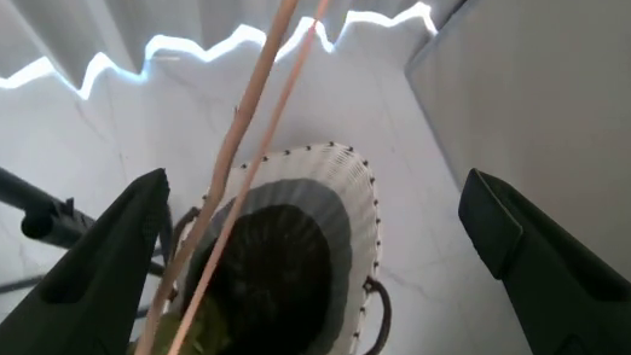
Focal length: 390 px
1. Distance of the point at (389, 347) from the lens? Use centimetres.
104.8
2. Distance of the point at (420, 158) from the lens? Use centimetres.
123.0
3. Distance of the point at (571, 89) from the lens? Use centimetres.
87.7
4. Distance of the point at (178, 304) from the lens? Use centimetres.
57.7
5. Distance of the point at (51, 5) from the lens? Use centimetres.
83.2
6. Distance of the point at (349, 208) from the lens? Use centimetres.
78.7
